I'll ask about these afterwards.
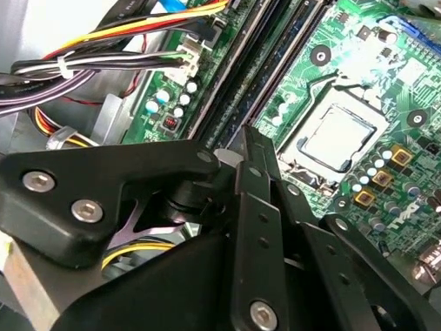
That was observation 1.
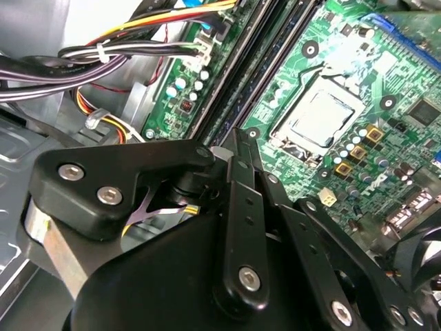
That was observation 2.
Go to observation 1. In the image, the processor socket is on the right.
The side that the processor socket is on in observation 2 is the right.
